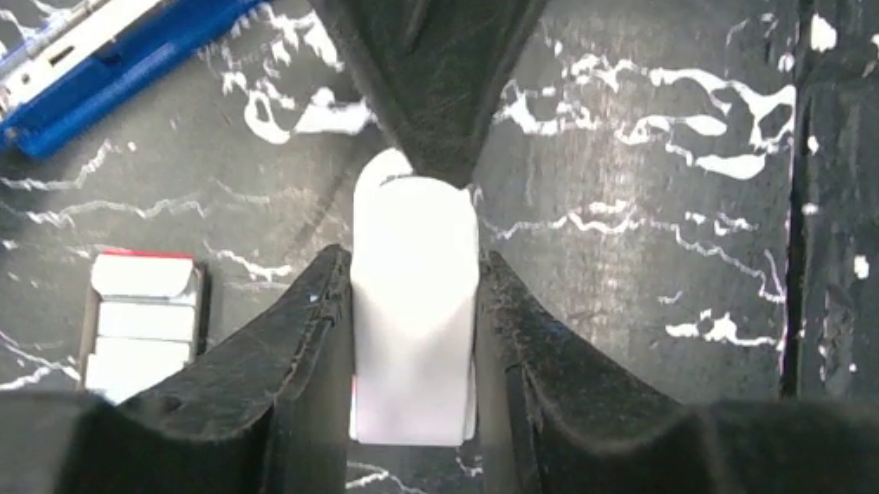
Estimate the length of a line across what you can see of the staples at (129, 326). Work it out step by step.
Real size ≈ 4.7 cm
Opposite edges: (83, 323), (206, 331)
Size in the image = √((206 − 83)² + (331 − 323)²) = 123 px
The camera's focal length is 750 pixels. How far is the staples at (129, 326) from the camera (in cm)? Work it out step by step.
Depth = focal length × real size ÷ size in the image = 750 × 4.7 ÷ 123 = 28.7 cm
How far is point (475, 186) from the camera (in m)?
0.289
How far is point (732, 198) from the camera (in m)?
0.290
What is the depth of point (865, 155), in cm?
29.5
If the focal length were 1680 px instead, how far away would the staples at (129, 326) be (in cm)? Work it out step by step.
Depth = focal length × real size ÷ size in the image = 1680 × 4.7 ÷ 123 = 64.2 cm
